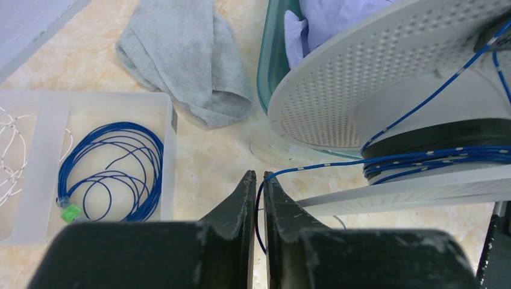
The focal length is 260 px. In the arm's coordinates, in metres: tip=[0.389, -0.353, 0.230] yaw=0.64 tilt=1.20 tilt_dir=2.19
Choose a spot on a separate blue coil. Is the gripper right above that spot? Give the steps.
Separate blue coil: pixel (153, 171)
Spot straight below the gripper: (251, 209)
Gap right in the image ≈ -0.128 m
Gap up in the image ≈ 0.046 m
Image right, in the arm's axes = (cos(yaw), sin(yaw)) = (cos(0.64), sin(0.64)) = (0.802, 0.597)
Image up, in the arm's axes = (-sin(yaw), cos(yaw)) = (-0.597, 0.802)
Move = gap right × image right + gap up × image up = -0.128 × (0.802, 0.597) + 0.046 × (-0.597, 0.802) = (-0.130, -0.040) m
Goal = tip + move = (0.389, -0.353) + (-0.130, -0.040) = (0.259, -0.393) m
Distance to move = √((-0.130)² + (-0.040)²) = 0.136 m
Lined up (within 0.02 m)? 0.136 ≥ 0.02, so no
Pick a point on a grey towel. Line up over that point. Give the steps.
Grey towel: pixel (181, 60)
Spot straight below the gripper: (251, 209)
Gap right in the image ≈ -0.099 m
Gap up in the image ≈ 0.191 m
Image right, in the arm's axes = (cos(yaw), sin(yaw)) = (cos(0.64), sin(0.64)) = (0.802, 0.597)
Image up, in the arm's axes = (-sin(yaw), cos(yaw)) = (-0.597, 0.802)
Move = gap right × image right + gap up × image up = -0.099 × (0.802, 0.597) + 0.191 × (-0.597, 0.802) = (-0.193, 0.094) m
Goal = tip + move = (0.389, -0.353) + (-0.193, 0.094) = (0.196, -0.259) m
Distance to move = √((-0.193)² + 0.094²) = 0.215 m
Lined up to begin with (within 0.02 m)? 0.215 ≥ 0.02, so no
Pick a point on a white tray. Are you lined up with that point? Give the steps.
White tray: pixel (90, 101)
Spot straight below the gripper: (251, 209)
Gap right in the image ≈ -0.207 m
Gap up in the image ≈ 0.128 m
Image right, in the arm's axes = (cos(yaw), sin(yaw)) = (cos(0.64), sin(0.64)) = (0.802, 0.597)
Image up, in the arm's axes = (-sin(yaw), cos(yaw)) = (-0.597, 0.802)
Move = gap right × image right + gap up × image up = -0.207 × (0.802, 0.597) + 0.128 × (-0.597, 0.802) = (-0.242, -0.021) m
Goal = tip + move = (0.389, -0.353) + (-0.242, -0.021) = (0.147, -0.374) m
Distance to move = √((-0.242)² + (-0.021)²) = 0.243 m
Lined up (within 0.02 m)? 0.243 ≥ 0.02, so no
